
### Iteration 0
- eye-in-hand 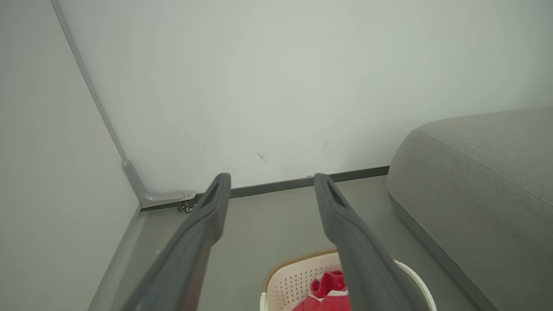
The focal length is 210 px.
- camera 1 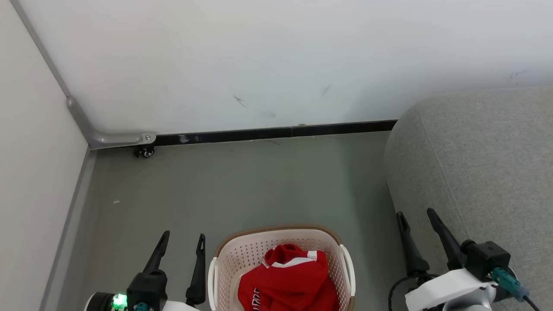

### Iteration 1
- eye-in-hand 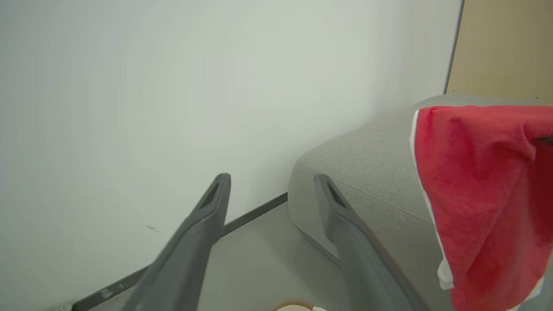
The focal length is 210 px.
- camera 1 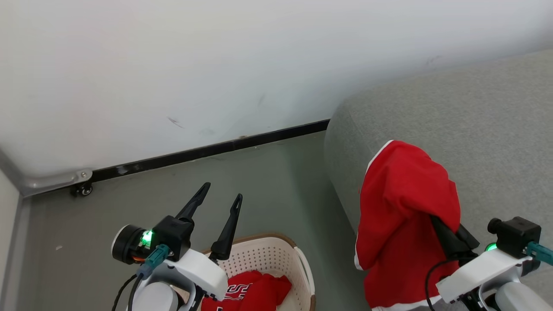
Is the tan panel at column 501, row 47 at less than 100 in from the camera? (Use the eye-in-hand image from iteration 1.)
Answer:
yes
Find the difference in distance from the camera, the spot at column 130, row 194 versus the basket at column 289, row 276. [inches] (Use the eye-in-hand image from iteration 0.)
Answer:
roughly 9.9 in
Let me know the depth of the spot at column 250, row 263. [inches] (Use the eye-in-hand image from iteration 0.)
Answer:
roughly 25.0 in
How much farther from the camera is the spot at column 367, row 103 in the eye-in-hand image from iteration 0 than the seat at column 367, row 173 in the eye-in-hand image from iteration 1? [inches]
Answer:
11.5 in
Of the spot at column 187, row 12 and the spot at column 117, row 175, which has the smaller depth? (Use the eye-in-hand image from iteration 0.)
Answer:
the spot at column 187, row 12
